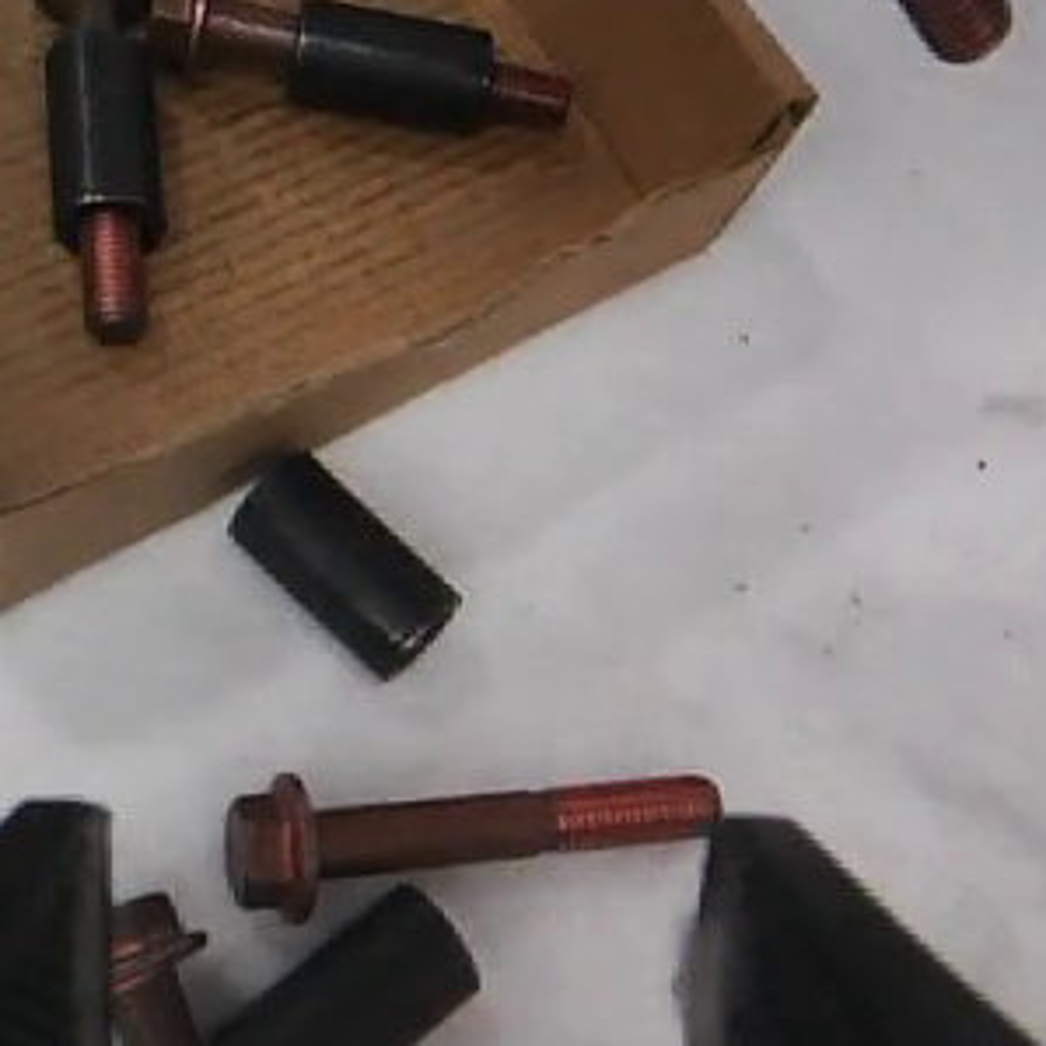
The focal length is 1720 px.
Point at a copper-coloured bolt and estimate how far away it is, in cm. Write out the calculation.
Location: (369, 61)
Endpoints: (154, 6), (568, 111)
Span in the image = √((568 - 154)² + (111 - 6)²) = 427 px
Real span ≈ 7.5 cm
Depth = focal length × real span / span in the image = 1720 × 7.5 / 427 = 30.2 cm
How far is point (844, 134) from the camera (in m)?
0.330
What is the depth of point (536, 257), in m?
0.304
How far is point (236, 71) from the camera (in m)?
0.308
